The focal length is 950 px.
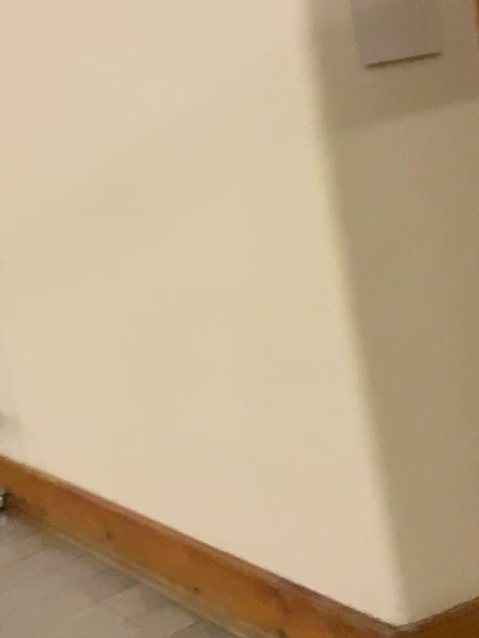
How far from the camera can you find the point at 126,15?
2.64 meters

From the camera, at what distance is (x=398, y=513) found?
7.52ft

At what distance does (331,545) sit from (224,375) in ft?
1.79

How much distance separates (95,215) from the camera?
10.1ft

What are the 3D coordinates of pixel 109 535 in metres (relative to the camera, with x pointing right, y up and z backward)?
(-0.47, -0.79, -3.52)

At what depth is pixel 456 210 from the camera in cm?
228

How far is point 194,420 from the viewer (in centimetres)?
289

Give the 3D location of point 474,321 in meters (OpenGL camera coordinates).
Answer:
(0.57, -0.01, -2.33)

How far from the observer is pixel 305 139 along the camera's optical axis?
2153mm

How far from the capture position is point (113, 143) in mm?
2874

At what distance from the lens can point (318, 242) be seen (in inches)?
86.7

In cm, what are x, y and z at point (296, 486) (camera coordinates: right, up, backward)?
(15, -44, -253)

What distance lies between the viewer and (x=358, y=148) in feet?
7.07
